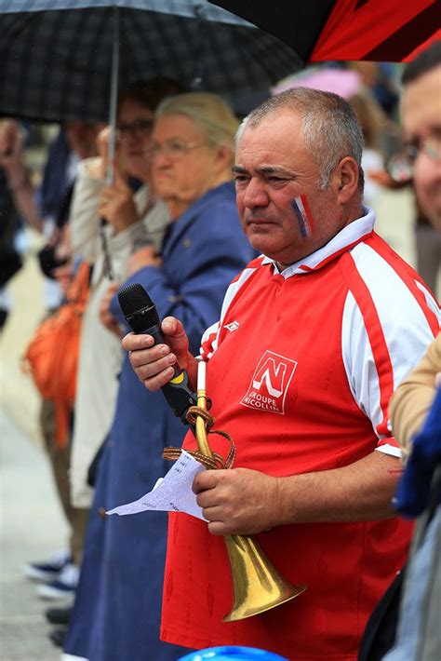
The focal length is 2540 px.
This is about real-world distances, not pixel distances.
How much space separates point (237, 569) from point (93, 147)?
19.5ft

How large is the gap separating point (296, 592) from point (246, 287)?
3.26 feet

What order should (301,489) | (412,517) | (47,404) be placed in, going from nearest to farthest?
(412,517) → (301,489) → (47,404)

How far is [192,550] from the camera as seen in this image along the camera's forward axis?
589cm

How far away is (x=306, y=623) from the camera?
567 cm

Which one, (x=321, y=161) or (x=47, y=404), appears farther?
(x=47, y=404)

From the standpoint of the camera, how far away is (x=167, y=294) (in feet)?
25.4

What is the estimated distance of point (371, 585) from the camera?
570 cm

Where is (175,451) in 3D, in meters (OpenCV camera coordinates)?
(-0.10, 0.27, 5.60)

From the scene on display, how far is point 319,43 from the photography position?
7031 mm

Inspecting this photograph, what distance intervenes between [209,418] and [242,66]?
4083 mm

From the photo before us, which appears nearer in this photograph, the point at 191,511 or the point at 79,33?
the point at 191,511

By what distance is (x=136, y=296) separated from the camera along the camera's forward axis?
19.2 ft

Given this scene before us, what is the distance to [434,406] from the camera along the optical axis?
12.3 ft

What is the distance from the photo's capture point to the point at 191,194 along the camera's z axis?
27.0 feet

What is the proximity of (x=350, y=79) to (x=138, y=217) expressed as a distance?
1004cm

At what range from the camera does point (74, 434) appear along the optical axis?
982cm

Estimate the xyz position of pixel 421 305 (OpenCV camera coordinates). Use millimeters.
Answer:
(433, -53, 5457)

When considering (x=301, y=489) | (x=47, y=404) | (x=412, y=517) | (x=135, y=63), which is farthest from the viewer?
(x=47, y=404)

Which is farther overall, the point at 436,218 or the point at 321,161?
the point at 321,161

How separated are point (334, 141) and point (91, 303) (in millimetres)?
3971

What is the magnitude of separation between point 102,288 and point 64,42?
102 cm

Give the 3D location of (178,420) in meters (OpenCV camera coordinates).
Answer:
(-0.12, 0.26, 7.44)
